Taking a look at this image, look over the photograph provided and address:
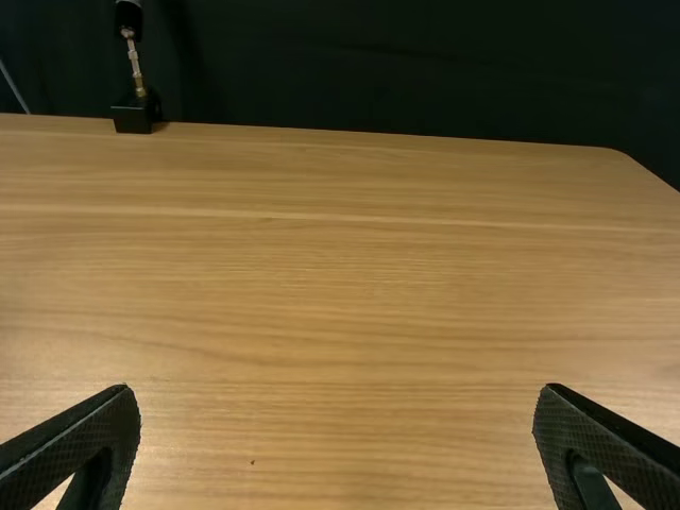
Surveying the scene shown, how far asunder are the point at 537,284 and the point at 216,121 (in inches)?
22.11

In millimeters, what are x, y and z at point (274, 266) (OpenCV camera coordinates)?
(-49, 8, 349)

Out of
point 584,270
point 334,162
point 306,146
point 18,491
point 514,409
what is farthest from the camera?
point 306,146

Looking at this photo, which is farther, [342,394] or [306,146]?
[306,146]

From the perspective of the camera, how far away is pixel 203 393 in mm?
250

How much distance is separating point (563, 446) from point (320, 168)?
444 mm

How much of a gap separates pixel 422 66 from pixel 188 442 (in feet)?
1.962

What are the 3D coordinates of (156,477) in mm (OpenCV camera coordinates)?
(-91, 114, 210)

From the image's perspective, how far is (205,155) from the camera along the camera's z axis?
504 millimetres

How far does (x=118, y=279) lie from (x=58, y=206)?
141 mm

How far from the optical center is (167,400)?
0.245m

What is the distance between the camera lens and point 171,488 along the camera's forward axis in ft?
0.678

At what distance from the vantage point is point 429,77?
0.632 meters

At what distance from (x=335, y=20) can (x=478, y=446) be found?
583 mm

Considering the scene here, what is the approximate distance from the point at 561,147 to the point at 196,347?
1.922ft

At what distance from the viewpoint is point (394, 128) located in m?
0.681

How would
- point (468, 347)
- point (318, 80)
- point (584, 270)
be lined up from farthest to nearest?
point (318, 80) → point (584, 270) → point (468, 347)

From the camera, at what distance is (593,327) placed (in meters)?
0.316

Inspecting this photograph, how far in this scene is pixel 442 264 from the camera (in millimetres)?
367

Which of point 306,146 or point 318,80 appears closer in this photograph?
point 306,146

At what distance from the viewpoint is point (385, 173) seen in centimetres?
49.8

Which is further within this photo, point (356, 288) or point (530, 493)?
point (356, 288)

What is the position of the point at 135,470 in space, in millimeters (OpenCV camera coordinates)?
(-103, 111, 212)
